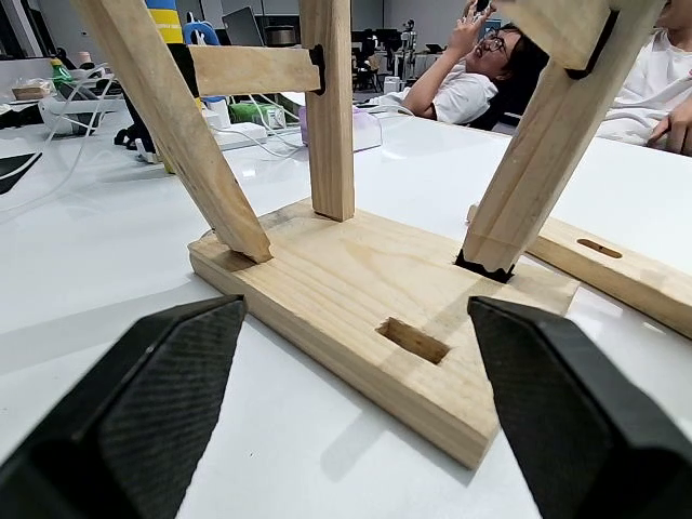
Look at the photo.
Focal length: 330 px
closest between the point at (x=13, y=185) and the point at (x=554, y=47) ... The point at (x=554, y=47).
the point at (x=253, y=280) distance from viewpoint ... 21 cm.
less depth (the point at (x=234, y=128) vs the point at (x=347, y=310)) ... The point at (x=347, y=310).
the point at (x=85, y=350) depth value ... 20 cm.
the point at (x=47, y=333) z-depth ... 21 cm.
